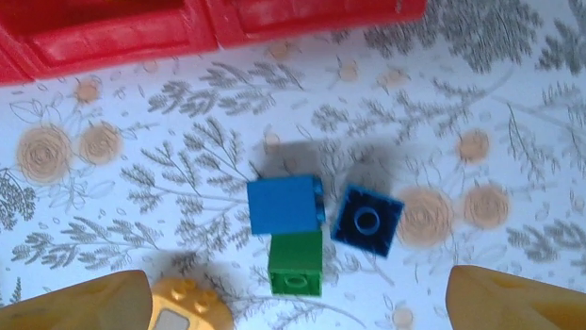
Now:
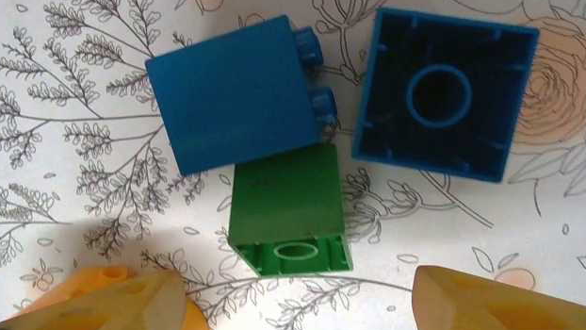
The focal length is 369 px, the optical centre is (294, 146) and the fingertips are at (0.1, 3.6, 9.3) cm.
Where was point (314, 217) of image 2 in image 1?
[308, 264]
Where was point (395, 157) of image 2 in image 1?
[348, 242]
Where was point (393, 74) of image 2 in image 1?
[351, 209]
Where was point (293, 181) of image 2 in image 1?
[300, 246]
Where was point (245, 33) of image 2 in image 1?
[293, 180]
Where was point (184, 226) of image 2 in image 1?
[232, 262]
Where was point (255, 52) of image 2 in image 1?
[296, 188]
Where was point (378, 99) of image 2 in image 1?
[344, 218]
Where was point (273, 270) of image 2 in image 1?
[280, 291]
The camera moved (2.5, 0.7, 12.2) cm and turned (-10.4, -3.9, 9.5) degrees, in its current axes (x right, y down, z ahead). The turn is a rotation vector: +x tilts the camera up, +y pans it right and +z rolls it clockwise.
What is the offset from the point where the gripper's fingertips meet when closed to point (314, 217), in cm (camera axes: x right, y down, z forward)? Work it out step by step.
Same point in image 1: (308, 264)
Lens distortion: small
Without the rotation = (308, 264) rotated by (10.4, 3.9, -9.5) degrees = (345, 188)
Parallax in x = 345 - 314 = 31 px
Pixels from centre = 345 - 294 = 51 px
Depth = (focal length * move right - pixels from centre * move ahead) / parallax = (369 * 2.5 - 51 * 12.2) / 31 = (922.5 - 622.2) / 31 = 300.3 / 31 = 9.7 cm
Right of the camera = (x - centre x) * depth / focal length = (314 - 294) * 9.7 / 369 = 0.5 cm
Down from the camera = (y - centre y) * depth / focal length = (217 - 146) * 9.7 / 369 = 1.9 cm
Offset = (right, down, depth) - fingertips = (0.5, 1.9, 9.7) - (0.1, 3.6, 9.3) = (0.4, -1.7, 0.4) cm
Between the fingers? maybe
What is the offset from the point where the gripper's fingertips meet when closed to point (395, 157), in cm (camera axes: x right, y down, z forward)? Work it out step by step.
Same point in image 1: (348, 242)
Lens distortion: small, but the point shifts too little to triangulate reliably
Estimated depth: about 7.8 cm
Right of the camera = (x - centre x) * depth / focal length = (395 - 294) * 7.8 / 369 = 2.1 cm
Down from the camera = (y - centre y) * depth / focal length = (157 - 146) * 7.8 / 369 = 0.2 cm
Offset = (right, down, depth) - fingertips = (2.1, 0.2, 7.8) - (0.1, 3.6, 9.3) = (2.0, -3.4, -1.5) cm
Between the fingers? no
